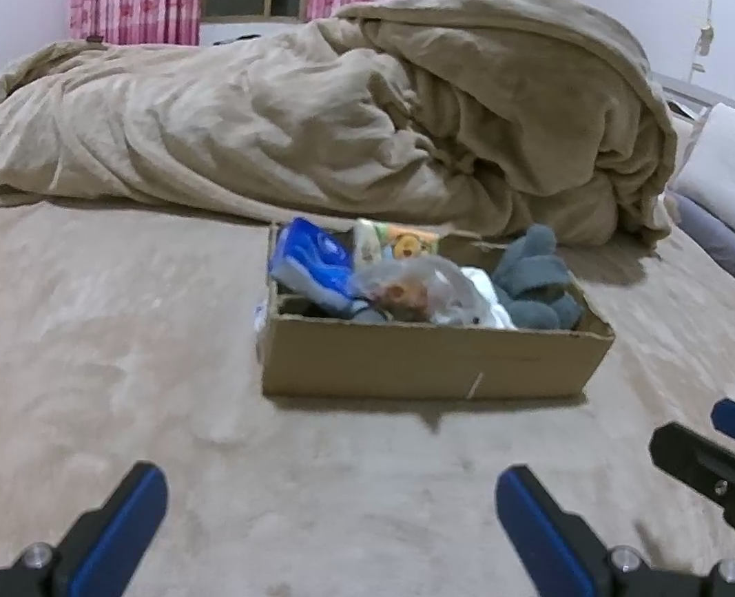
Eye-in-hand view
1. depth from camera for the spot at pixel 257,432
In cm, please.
23.8 cm from the camera.
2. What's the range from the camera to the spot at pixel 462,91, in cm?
45.9 cm from the camera.
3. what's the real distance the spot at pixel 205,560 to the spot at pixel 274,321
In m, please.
Looks like 0.134 m.
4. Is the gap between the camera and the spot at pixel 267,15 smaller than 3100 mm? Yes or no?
Yes
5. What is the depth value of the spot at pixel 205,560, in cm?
Close to 17.0 cm.
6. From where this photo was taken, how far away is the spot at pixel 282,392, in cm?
The depth is 26.3 cm.
